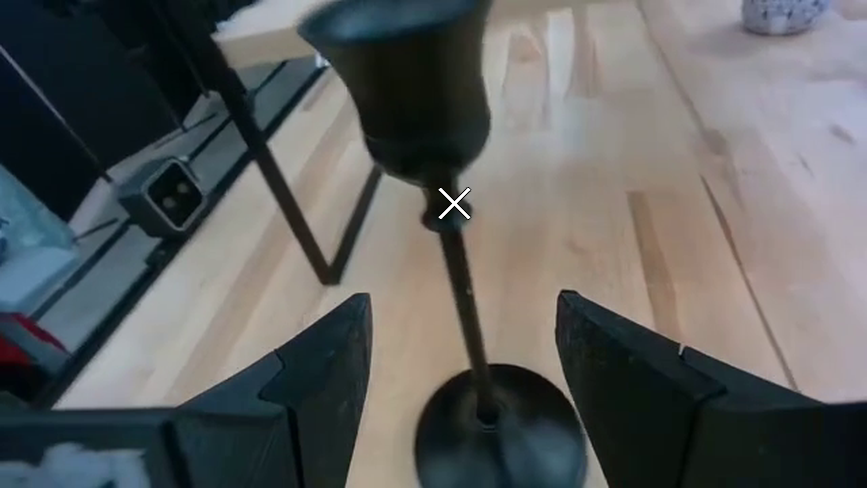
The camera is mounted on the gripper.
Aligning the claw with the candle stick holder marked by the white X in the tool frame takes 6 mm left and 32 mm up.
